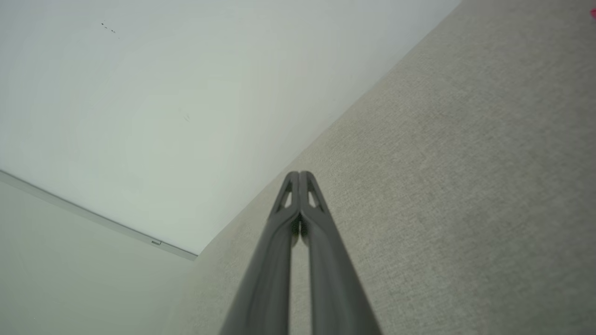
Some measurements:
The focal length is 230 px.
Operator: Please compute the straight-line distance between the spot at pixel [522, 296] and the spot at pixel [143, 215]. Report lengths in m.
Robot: 1.075 m.
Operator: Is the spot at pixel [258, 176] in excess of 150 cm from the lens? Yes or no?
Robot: No.
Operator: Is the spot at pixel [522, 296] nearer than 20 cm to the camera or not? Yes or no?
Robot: Yes.
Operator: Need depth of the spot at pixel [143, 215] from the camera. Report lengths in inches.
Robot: 35.1 in.
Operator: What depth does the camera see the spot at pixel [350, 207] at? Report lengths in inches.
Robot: 9.9 in.
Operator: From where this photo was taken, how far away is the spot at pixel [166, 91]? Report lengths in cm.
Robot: 61.2 cm.
